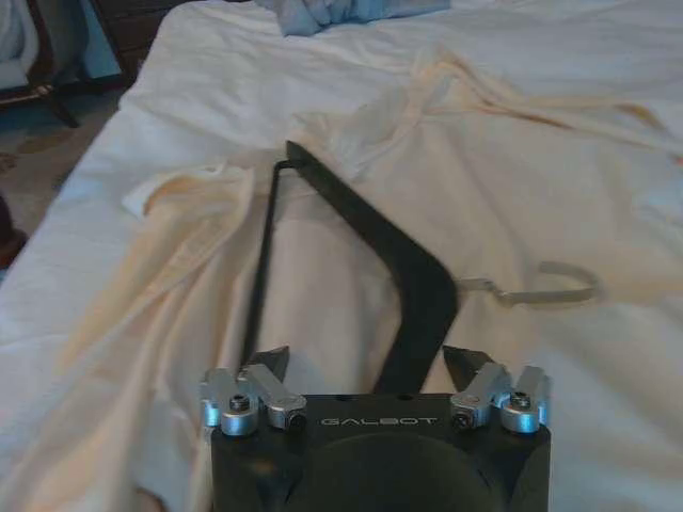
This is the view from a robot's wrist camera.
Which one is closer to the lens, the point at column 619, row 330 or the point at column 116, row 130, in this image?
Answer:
The point at column 619, row 330.
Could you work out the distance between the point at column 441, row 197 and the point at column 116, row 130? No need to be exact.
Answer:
0.44 m.
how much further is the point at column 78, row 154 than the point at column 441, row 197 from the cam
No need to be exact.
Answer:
1.82 m.
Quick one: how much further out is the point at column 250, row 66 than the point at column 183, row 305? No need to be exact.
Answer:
0.45 m.
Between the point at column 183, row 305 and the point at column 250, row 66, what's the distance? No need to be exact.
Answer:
0.58 m.
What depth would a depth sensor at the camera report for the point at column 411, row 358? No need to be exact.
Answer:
0.24 m.
